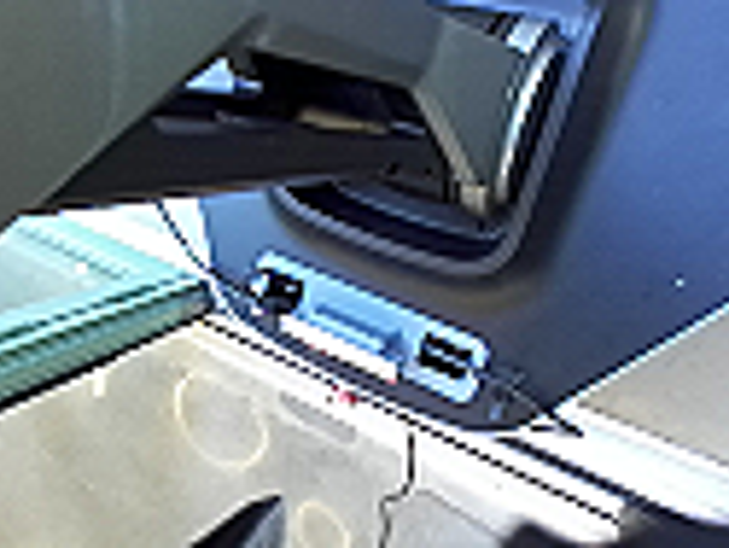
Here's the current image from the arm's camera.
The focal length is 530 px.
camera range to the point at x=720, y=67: 32 centimeters
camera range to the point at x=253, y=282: 55 centimeters
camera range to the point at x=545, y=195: 38 centimeters
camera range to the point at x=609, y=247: 37 centimeters
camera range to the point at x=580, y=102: 35 centimeters
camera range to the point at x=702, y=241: 34 centimeters
